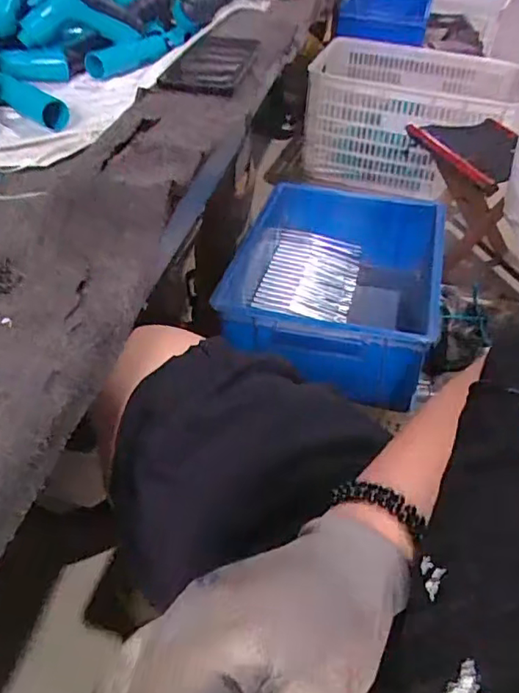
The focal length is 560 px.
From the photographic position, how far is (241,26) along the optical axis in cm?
78.2

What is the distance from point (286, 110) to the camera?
2096 mm

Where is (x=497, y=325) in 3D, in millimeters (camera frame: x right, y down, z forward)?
(344, -30, 801)

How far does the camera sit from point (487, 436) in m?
0.210

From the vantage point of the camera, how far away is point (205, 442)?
393mm

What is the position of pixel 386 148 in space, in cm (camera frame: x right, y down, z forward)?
(37.5, -58.6, 162.0)

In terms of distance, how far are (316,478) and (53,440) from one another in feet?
0.567

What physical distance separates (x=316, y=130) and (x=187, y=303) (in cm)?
94.7

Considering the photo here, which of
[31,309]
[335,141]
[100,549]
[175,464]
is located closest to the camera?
[31,309]

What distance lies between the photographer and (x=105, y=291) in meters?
0.383

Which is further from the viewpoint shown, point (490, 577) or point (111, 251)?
point (111, 251)

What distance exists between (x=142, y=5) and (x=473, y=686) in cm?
86.5

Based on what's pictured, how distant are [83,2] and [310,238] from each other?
0.455m

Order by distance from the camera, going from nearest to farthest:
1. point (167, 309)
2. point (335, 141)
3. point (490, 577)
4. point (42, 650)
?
point (490, 577) → point (42, 650) → point (167, 309) → point (335, 141)

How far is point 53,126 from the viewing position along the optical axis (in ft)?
1.803

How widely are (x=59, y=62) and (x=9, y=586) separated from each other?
65.7 centimetres

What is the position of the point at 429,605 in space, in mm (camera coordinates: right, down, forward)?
(61, 92, 204)

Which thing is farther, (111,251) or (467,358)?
(467,358)

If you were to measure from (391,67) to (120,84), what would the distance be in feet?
4.640

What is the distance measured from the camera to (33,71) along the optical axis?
2.117ft

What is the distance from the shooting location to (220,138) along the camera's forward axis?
504 mm

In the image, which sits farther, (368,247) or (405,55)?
(405,55)

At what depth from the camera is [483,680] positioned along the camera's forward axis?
0.176m
